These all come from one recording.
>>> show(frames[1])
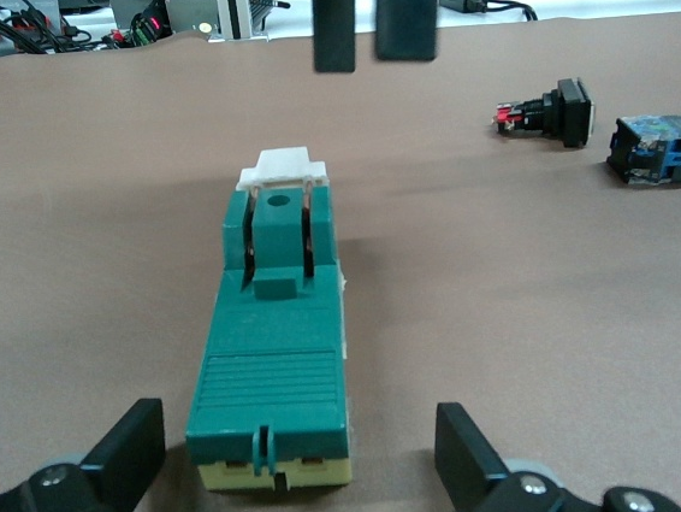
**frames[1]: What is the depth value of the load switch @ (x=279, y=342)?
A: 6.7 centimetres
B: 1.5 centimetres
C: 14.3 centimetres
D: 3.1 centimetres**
C

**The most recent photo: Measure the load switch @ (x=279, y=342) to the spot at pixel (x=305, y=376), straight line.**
1.5 centimetres

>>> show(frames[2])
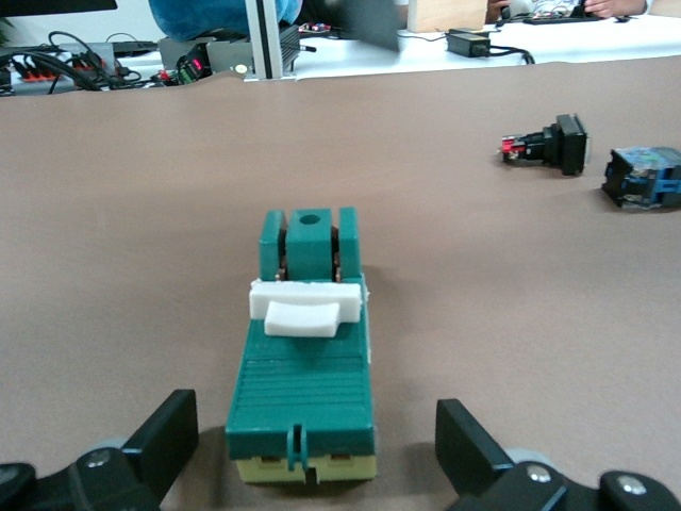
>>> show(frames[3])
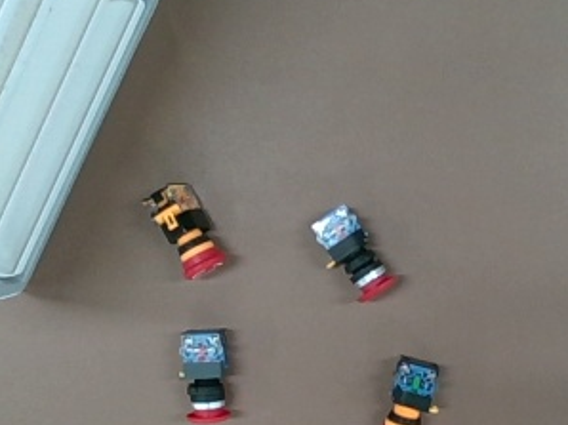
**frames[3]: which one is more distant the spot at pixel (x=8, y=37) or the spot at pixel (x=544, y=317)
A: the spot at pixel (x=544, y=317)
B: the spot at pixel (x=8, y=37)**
A

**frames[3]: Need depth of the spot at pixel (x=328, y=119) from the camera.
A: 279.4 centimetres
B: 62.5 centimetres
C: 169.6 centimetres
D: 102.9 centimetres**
B

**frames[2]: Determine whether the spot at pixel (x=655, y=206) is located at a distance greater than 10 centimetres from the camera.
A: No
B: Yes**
B

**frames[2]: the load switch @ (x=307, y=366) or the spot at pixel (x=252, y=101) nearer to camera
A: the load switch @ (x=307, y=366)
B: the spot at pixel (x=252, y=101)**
A

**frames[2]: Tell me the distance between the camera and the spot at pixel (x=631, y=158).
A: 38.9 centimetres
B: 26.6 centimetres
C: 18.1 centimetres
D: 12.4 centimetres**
B

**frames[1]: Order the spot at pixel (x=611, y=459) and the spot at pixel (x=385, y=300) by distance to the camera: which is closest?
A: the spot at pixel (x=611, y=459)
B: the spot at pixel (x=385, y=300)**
A

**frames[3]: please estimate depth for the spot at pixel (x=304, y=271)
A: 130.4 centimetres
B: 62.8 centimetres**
B

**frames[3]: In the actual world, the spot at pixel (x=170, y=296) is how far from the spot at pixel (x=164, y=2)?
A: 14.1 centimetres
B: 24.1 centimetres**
B

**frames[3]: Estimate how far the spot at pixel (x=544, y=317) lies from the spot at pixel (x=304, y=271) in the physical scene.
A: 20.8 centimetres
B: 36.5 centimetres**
A

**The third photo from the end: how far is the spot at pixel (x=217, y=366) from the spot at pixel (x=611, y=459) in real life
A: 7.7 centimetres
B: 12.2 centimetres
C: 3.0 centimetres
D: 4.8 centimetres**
B

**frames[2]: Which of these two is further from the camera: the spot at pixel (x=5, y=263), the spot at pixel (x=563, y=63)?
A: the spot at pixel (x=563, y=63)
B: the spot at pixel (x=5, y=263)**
A

